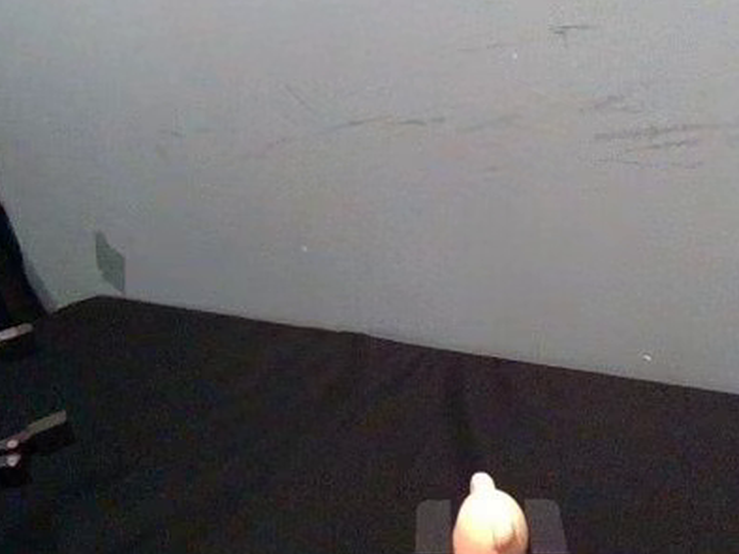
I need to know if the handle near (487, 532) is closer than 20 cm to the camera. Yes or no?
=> yes
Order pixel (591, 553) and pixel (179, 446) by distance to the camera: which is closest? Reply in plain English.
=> Comparing pixel (591, 553) with pixel (179, 446), the nearer to the camera is pixel (591, 553).
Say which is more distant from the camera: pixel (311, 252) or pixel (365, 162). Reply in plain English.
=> When pixel (311, 252) and pixel (365, 162) are compared by camera distance, the farther is pixel (311, 252).
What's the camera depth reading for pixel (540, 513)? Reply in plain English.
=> From the viewpoint of this photo, pixel (540, 513) is 14.8 cm away.
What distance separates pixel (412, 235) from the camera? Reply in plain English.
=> Pixel (412, 235) has a depth from the camera of 53.8 cm.
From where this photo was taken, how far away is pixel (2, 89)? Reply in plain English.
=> In camera coordinates, pixel (2, 89) has a depth of 82.0 cm.
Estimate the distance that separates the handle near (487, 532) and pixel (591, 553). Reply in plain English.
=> Taking depth into account, the handle near (487, 532) and pixel (591, 553) are 23.9 cm apart.
